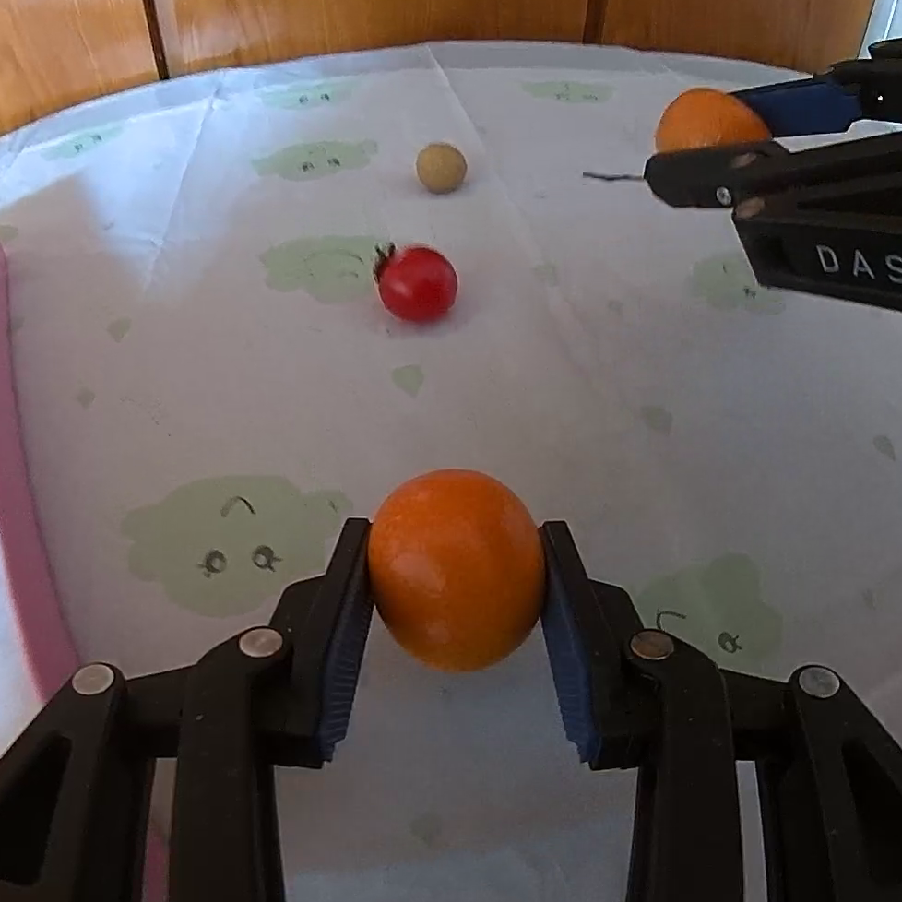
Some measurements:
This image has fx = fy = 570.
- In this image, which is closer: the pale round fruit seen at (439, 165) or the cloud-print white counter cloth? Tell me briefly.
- The cloud-print white counter cloth is closest.
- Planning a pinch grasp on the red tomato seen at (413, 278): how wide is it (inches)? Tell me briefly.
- That'd be about 1.1 inches.
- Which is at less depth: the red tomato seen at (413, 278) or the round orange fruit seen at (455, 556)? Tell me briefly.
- It's the round orange fruit.
